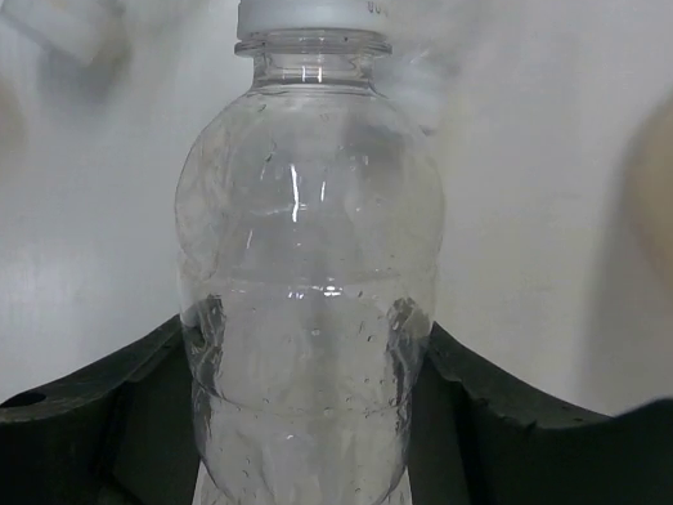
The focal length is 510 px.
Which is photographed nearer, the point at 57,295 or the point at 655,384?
the point at 57,295

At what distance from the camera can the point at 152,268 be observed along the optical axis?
0.22 metres

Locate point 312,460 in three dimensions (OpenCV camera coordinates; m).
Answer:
(-0.005, 0.041, 0.101)

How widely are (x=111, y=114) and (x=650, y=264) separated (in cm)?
26.6

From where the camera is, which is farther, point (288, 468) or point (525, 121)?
point (525, 121)

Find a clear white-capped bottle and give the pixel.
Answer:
(308, 260)

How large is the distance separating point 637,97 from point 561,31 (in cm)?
5.1

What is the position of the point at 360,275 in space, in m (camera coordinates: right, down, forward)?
(0.005, 0.004, 0.096)

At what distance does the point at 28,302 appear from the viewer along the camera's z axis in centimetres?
21.1

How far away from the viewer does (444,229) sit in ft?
0.77

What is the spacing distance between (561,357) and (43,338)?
9.74 inches

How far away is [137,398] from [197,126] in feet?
0.50

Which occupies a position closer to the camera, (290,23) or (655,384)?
(290,23)

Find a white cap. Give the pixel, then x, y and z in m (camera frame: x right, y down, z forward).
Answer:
(55, 12), at (-0.090, -0.077, 0.157)

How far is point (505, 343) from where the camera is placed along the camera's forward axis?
25.4 centimetres

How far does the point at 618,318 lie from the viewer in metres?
0.26

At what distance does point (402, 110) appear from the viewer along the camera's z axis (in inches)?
8.79

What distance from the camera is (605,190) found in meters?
0.25

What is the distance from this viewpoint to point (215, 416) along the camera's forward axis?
0.342 ft
